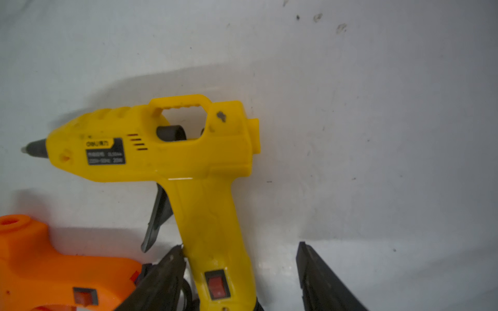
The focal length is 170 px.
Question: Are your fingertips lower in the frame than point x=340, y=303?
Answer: no

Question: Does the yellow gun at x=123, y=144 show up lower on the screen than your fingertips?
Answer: no

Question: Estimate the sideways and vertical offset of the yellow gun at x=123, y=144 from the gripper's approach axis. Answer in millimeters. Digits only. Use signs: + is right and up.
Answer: -54, 57

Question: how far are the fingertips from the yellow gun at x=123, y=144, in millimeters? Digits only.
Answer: 79

